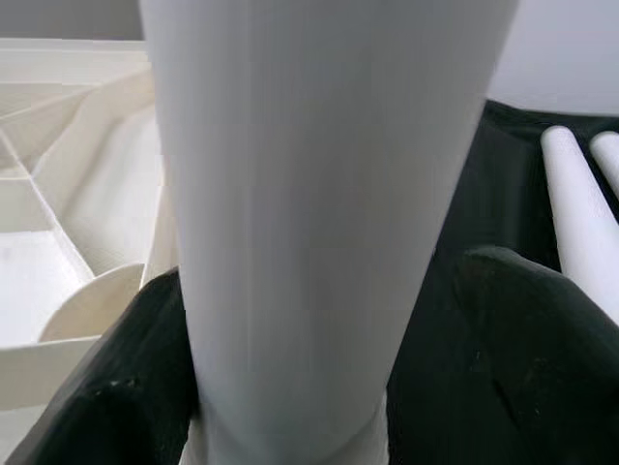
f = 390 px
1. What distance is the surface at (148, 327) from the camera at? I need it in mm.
63 millimeters
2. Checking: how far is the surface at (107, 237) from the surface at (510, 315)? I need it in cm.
21.6 centimeters
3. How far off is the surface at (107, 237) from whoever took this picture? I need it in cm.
22.5 centimeters
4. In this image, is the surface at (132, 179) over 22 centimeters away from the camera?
yes
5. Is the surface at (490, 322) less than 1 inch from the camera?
no
